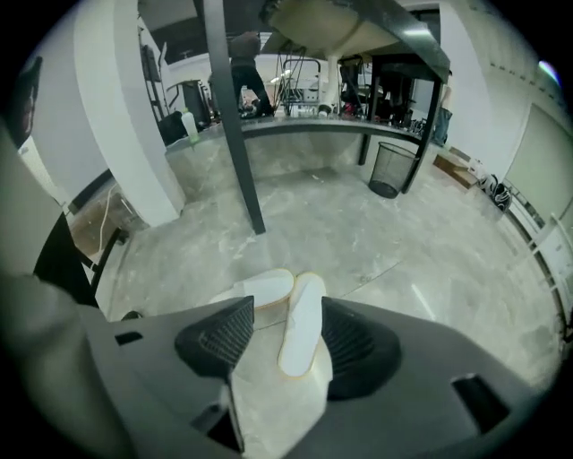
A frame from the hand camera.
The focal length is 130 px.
dark table leg position in the image: (233, 116)
